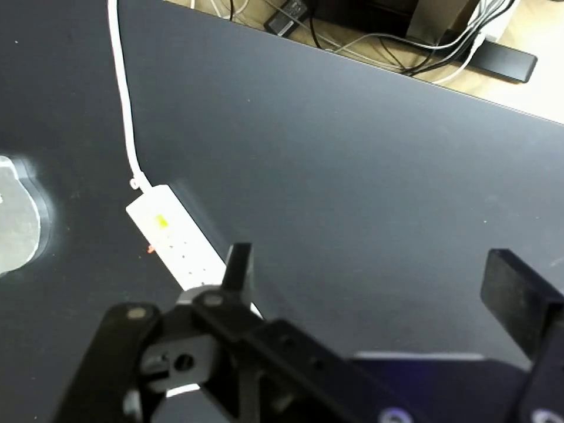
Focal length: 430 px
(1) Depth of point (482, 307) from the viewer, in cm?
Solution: 51.9 cm
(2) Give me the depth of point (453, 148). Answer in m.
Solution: 0.496 m
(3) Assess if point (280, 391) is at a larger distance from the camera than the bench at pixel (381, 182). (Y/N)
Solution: N
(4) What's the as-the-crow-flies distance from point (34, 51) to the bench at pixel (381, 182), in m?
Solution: 0.483 m
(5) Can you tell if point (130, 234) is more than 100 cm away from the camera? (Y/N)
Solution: N
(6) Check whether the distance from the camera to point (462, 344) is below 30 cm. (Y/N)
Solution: N
